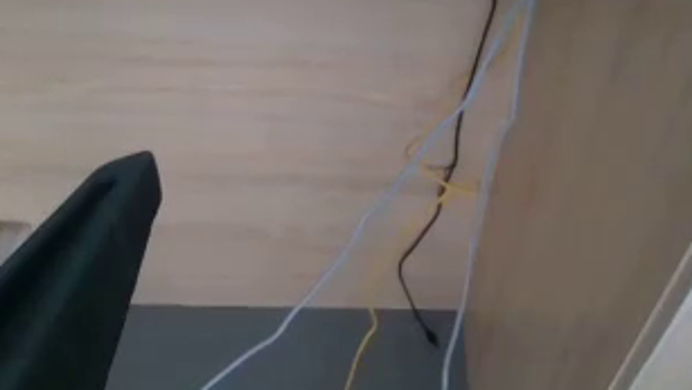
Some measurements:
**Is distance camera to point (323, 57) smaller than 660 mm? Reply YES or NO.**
NO

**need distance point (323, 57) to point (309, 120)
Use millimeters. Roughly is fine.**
Around 110 mm, point to point.

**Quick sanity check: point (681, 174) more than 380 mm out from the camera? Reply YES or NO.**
YES

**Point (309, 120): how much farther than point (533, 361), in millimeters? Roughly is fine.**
Roughly 194 mm farther from the camera.

